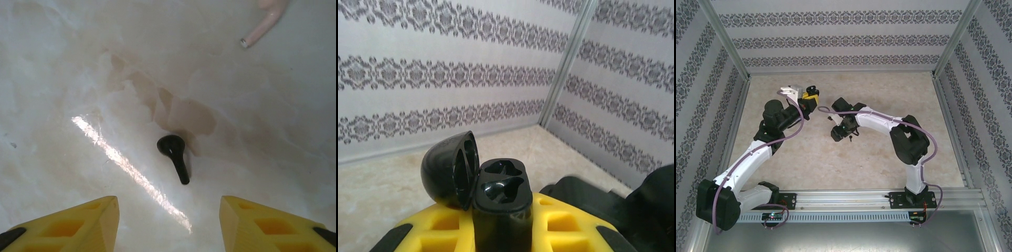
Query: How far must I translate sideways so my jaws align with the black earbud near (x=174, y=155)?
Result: 0.003 m right
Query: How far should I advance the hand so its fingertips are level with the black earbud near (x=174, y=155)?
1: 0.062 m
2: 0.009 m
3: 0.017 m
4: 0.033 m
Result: 4
